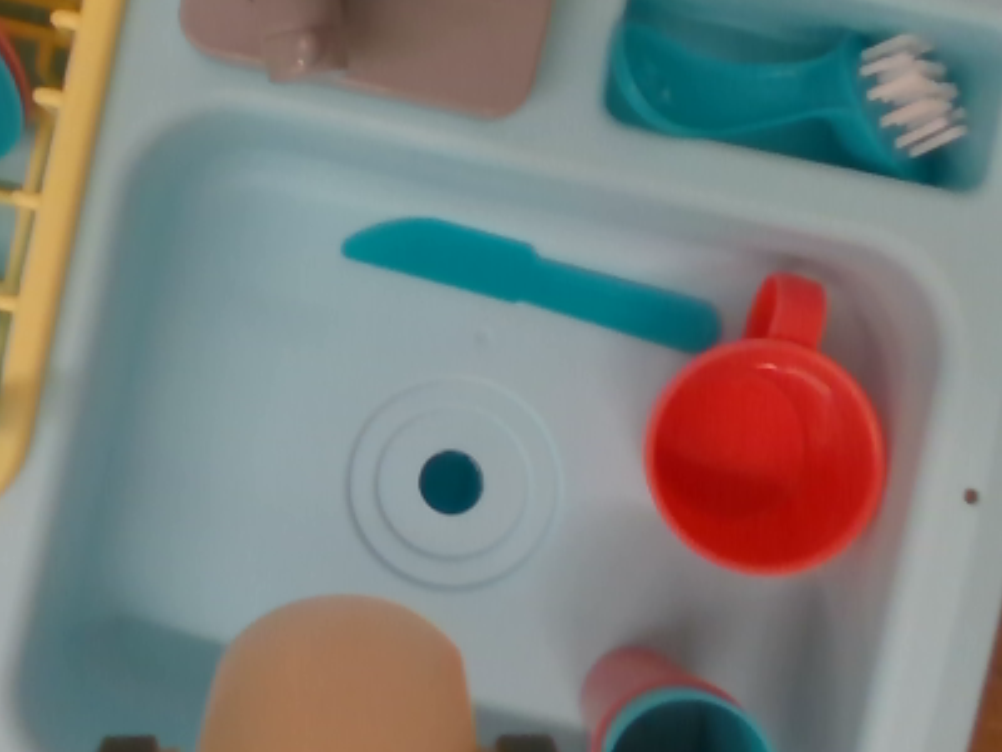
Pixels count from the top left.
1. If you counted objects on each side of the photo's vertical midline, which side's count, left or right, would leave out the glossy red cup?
Left
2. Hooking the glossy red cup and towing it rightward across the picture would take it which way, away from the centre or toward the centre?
Away from the centre
